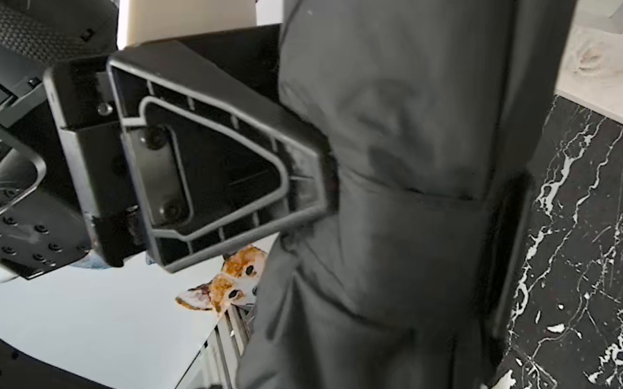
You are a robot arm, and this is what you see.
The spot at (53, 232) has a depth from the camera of 266 millimeters.
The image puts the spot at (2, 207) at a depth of 263 millimeters.
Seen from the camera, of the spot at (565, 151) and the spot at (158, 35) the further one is the spot at (565, 151).
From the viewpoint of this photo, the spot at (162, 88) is 134 millimeters away.
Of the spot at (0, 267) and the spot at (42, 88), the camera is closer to the spot at (42, 88).
